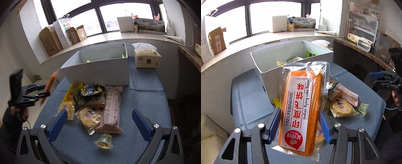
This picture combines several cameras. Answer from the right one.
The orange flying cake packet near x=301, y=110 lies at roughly 10.6 cm from the camera.
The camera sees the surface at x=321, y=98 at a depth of 11.4 cm.
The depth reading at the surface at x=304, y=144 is 8.6 cm.
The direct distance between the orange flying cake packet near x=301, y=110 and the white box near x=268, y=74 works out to 12.9 cm.
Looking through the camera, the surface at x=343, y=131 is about 6.4 cm away.
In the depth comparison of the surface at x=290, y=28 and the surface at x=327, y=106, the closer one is the surface at x=327, y=106.
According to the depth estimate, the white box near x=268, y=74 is 19.2 cm from the camera.
